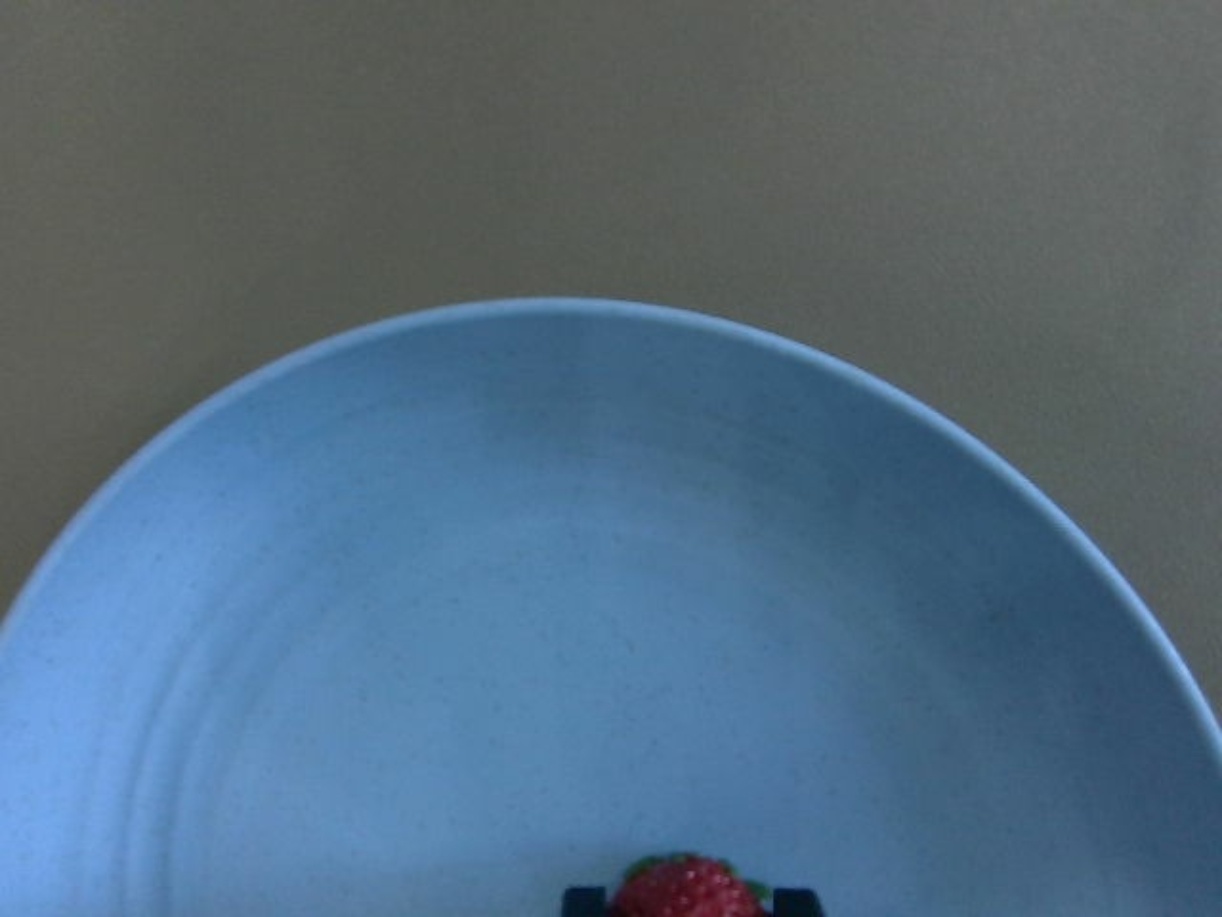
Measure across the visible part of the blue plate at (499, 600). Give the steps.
Real size ~ 18.6 cm
Edges: (16, 608), (1144, 608)
Size in the image = 1144 - 16 = 1128 px
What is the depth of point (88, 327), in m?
0.188
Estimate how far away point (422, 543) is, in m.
0.169
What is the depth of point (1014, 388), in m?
0.160
